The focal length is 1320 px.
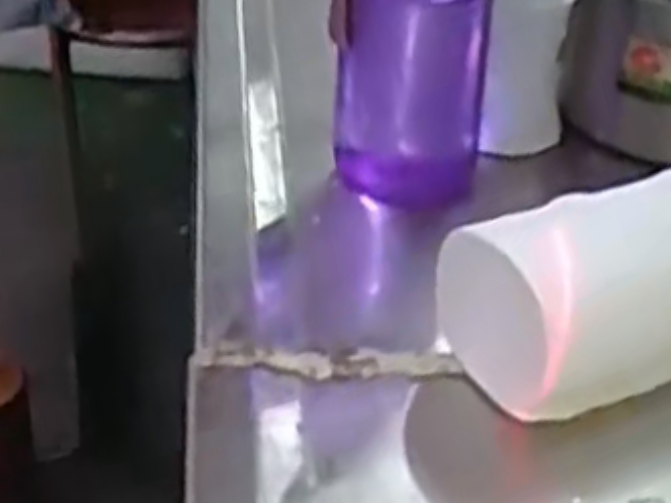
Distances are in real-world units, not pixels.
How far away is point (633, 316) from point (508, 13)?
17.6cm

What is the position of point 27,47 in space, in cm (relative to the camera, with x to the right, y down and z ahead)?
(-45.1, -30.0, 195.6)

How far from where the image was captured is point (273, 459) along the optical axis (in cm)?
50.1

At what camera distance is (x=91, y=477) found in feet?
4.563

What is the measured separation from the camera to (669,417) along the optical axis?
0.524 meters

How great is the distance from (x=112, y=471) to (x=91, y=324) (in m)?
0.182

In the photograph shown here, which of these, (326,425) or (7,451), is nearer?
(326,425)

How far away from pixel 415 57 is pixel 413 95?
0.081 ft

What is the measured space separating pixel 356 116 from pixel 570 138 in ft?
0.397

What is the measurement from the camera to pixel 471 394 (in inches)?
20.60

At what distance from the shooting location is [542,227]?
513mm

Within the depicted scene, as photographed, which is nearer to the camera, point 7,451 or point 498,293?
point 498,293

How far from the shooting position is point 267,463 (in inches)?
19.64

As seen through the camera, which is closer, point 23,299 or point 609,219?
point 609,219

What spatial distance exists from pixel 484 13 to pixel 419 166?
0.080 metres

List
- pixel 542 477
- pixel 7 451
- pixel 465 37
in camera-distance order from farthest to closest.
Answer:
pixel 7 451, pixel 465 37, pixel 542 477

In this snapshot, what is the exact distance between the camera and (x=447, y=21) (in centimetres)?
60.7

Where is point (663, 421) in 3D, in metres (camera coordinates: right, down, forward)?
(0.130, 0.067, 0.523)

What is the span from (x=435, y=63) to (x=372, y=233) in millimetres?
86

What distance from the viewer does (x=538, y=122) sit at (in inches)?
26.48

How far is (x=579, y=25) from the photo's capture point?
26.55 inches

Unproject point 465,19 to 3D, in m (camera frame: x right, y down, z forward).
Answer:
(0.061, -0.109, 0.613)

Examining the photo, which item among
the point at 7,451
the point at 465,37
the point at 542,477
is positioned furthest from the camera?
the point at 7,451
